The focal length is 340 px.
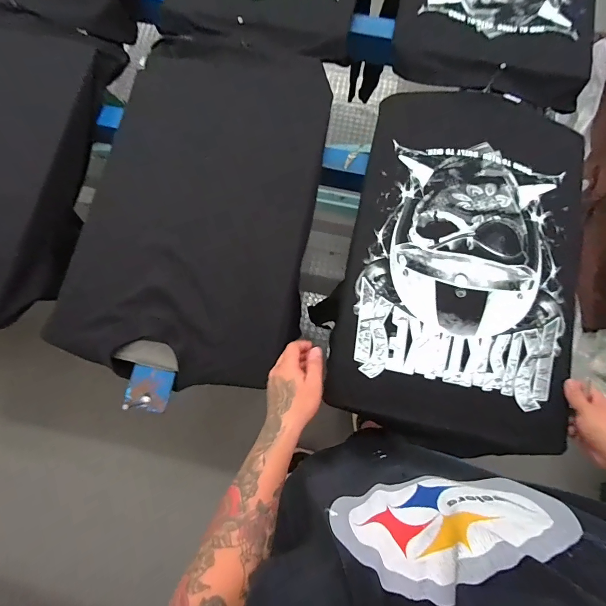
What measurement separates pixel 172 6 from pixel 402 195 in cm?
66.0

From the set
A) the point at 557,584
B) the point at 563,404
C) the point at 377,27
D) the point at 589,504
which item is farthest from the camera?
the point at 377,27

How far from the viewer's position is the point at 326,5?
73.2 centimetres

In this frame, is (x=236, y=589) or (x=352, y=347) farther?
(x=352, y=347)

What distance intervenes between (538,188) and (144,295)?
0.759 metres

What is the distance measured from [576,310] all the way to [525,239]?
1111 mm

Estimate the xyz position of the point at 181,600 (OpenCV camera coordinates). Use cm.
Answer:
(-12.1, 29.6, 33.7)

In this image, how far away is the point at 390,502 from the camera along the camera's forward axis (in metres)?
0.372

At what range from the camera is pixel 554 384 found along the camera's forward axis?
22.70 inches

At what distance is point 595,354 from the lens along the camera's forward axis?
1359mm

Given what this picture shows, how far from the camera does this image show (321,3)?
2.398 ft

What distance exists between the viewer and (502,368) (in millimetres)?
585

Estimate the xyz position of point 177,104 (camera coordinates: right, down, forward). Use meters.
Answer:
(-0.253, -0.400, 0.682)

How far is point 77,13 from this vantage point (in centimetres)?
73.4

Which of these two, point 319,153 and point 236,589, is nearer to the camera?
point 236,589

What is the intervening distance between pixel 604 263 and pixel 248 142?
149.1 cm

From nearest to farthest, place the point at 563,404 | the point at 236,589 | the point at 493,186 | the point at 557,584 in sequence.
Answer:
1. the point at 557,584
2. the point at 236,589
3. the point at 563,404
4. the point at 493,186

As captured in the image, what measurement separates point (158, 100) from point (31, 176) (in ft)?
1.075

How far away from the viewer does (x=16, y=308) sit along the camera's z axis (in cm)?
64.1

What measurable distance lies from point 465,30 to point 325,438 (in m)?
1.226

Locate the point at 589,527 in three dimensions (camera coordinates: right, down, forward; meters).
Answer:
(0.229, 0.179, 0.270)

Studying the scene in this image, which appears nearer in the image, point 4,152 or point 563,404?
point 563,404

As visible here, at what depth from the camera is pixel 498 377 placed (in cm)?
58.2
